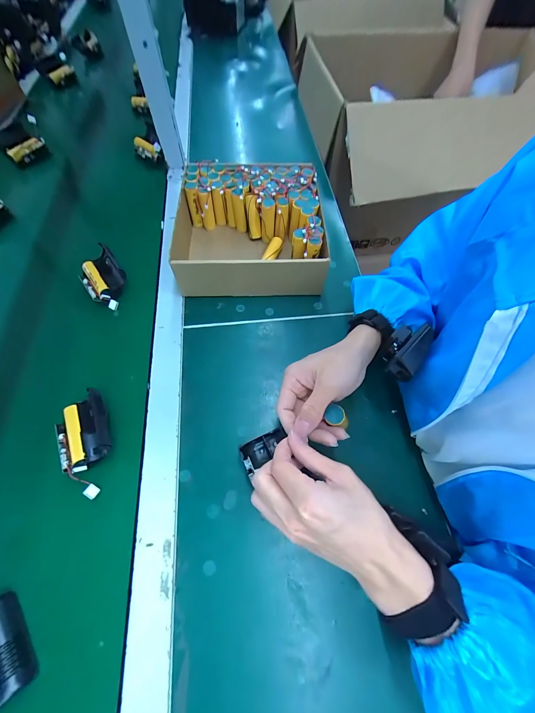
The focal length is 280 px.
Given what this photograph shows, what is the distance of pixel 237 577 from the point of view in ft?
0.95

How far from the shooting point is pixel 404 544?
21.0cm

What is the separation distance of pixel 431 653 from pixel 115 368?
102.3 cm

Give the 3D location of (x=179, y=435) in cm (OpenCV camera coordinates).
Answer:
(-10.9, 9.8, 35.0)

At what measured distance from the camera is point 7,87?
0.76m

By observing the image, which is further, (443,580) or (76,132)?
(76,132)

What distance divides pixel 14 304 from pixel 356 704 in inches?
41.75

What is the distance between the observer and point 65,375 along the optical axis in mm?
891

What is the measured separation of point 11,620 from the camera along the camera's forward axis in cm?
26.5

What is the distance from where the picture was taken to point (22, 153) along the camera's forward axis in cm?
61.1

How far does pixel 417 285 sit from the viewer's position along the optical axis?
34.8 centimetres

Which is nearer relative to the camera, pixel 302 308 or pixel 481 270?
pixel 481 270

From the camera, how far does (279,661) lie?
10.20 inches

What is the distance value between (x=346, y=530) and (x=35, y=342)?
99.6 cm

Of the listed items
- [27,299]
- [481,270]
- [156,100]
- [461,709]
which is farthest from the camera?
[27,299]

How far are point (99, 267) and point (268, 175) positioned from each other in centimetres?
32.0

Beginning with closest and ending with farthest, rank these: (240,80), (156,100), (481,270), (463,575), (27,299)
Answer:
(463,575) < (481,270) < (156,100) < (27,299) < (240,80)

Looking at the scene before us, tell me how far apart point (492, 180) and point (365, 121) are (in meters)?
0.40

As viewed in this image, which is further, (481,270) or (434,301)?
(434,301)

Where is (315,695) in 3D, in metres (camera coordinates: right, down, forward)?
(0.043, 0.301, 0.248)

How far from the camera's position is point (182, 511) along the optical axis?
1.030 ft

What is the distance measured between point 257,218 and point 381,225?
0.47 meters

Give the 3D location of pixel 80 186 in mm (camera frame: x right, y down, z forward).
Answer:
(-633, -576, 952)
